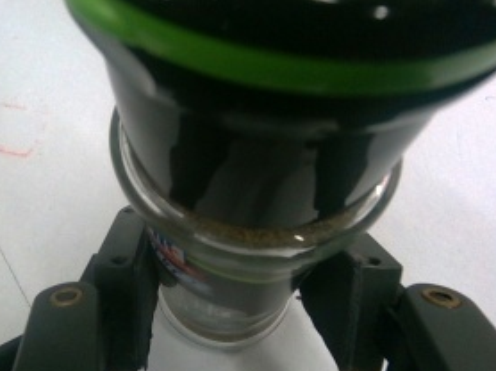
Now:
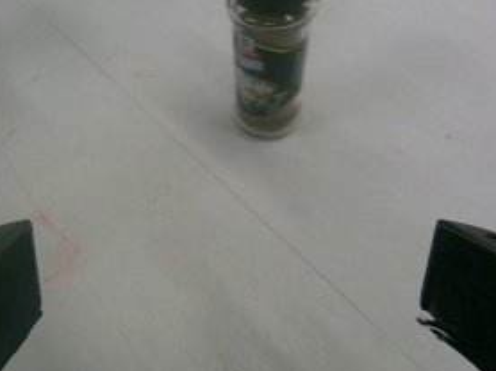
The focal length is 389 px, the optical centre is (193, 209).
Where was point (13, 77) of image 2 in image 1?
out of view
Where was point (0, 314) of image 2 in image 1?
on the gripper
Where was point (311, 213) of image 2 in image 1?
out of view
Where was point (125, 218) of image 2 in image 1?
out of view
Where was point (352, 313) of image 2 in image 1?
out of view
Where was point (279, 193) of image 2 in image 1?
out of view
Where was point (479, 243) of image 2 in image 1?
on the gripper
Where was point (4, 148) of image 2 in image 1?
out of view
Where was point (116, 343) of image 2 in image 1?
out of view
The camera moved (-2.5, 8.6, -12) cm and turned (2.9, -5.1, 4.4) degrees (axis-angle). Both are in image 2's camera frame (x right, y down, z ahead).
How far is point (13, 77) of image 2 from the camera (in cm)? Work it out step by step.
Match in image 1: out of view, so can't triangulate
Depth: about 29.6 cm
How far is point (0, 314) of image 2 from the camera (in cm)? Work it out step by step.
Match in image 1: it moves with the camera, so can't triangulate
Depth: about 7.3 cm
